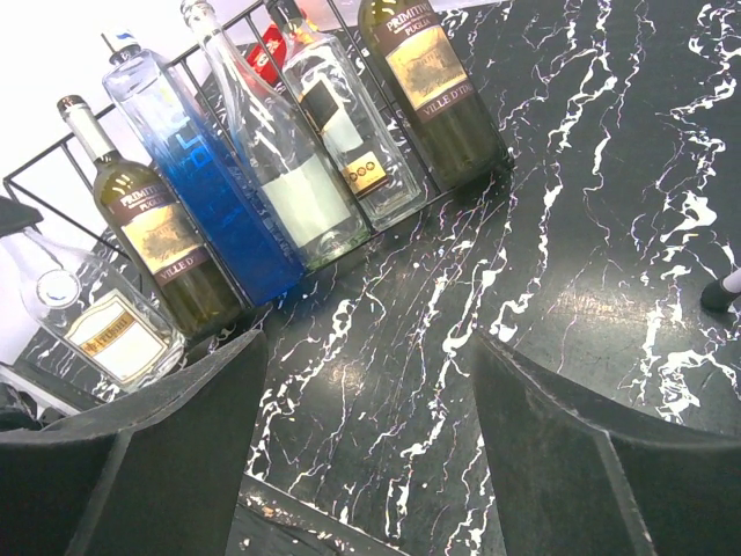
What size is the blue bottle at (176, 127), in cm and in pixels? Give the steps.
True size ≈ 30.3 cm
Opposite edges: (112, 32), (286, 289)
Size in the image = √((286 - 112)² + (289 - 32)²) = 310 px
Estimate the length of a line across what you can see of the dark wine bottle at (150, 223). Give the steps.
True size ≈ 29.3 cm
Opposite edges: (66, 96), (219, 328)
Size in the image = √((219 - 66)² + (328 - 96)²) = 278 px
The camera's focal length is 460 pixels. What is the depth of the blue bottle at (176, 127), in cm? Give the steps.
Depth = focal length × true size / size in the image = 460 × 30.3 / 310 = 45.0 cm
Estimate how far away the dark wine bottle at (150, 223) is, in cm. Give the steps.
Depth = focal length × true size / size in the image = 460 × 29.3 / 278 = 48.5 cm
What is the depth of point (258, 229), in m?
0.482
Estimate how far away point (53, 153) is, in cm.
74.8
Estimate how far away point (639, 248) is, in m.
0.400
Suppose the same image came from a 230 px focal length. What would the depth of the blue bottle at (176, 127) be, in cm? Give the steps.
Depth = focal length × true size / size in the image = 230 × 30.3 / 310 = 22.5 cm
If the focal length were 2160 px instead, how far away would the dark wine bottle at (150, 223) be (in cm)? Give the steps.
Depth = focal length × true size / size in the image = 2160 × 29.3 / 278 = 227.7 cm
